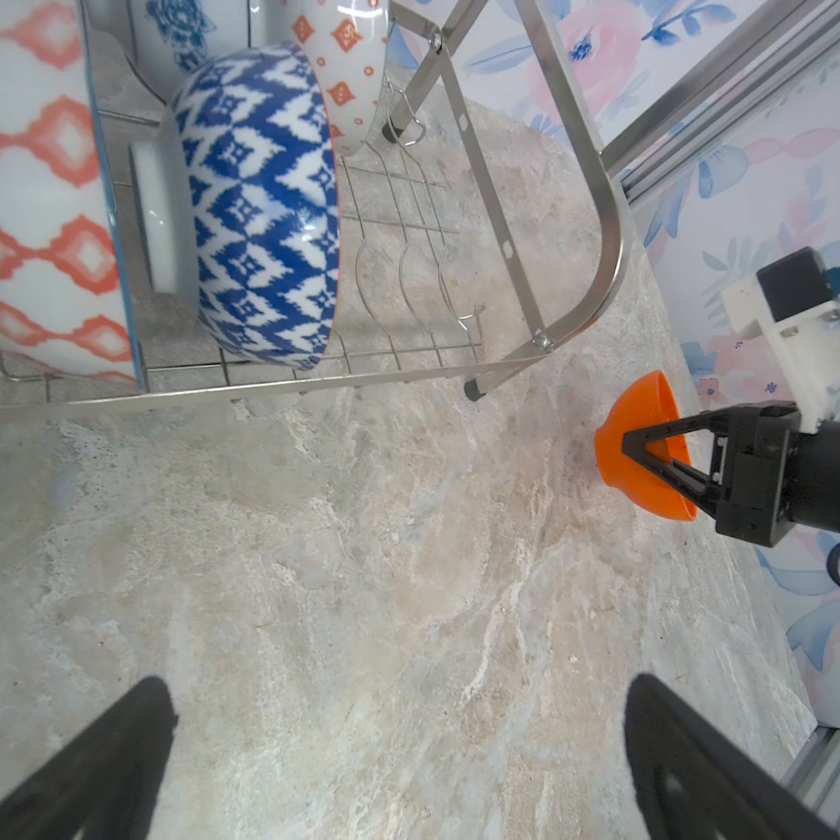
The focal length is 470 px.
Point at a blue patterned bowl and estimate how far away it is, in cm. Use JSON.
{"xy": [235, 170], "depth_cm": 14.4}
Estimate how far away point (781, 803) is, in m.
0.062
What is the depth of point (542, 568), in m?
0.362
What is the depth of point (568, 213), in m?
0.557
